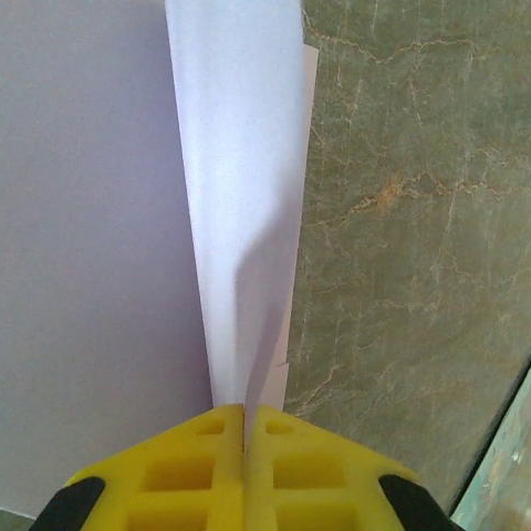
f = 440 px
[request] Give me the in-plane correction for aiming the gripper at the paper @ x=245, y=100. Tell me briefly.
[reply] 3 mm left and 62 mm up.
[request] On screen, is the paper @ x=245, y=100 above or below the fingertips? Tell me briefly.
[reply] The paper @ x=245, y=100 appears above the fingertips in the shot.
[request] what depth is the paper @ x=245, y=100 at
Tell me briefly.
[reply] Roughly 106 mm.
